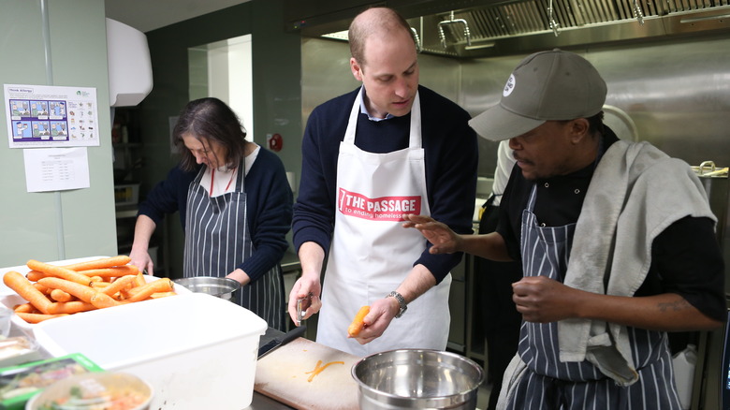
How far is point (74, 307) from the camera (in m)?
1.291
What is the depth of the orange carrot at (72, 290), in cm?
130.9
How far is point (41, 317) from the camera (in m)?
1.234
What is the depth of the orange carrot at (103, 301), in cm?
127.1
